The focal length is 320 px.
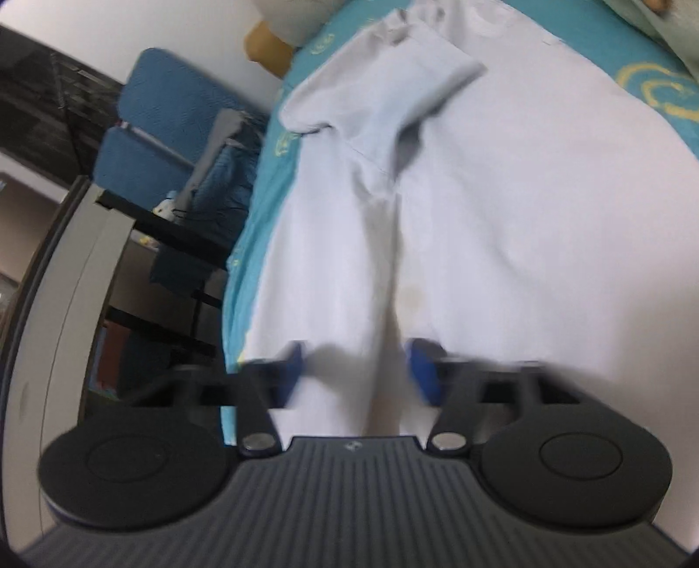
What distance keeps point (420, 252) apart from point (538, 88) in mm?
131

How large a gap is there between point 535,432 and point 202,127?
1.390 metres

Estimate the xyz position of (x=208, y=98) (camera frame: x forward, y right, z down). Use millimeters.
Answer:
(1039, -565, -665)

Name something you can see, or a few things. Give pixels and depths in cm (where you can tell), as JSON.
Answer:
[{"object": "desk", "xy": [66, 284]}, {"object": "shirt", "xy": [503, 218], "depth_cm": 14.9}]

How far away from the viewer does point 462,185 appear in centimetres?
17.4

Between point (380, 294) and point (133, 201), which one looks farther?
point (133, 201)

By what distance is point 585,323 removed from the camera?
0.101m

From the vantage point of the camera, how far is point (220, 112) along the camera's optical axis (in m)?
1.076

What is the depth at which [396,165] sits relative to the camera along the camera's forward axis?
0.228 metres

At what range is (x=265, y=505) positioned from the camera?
1.66 inches

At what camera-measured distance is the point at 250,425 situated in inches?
2.40

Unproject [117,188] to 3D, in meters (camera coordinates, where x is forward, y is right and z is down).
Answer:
(1.240, -1.157, -0.398)

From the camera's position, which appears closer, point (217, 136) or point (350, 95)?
point (350, 95)

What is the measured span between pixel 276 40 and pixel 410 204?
0.964 m

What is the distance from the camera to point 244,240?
0.427m

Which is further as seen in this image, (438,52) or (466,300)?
(438,52)

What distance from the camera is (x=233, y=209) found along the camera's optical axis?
1.022m

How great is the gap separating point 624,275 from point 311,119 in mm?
325
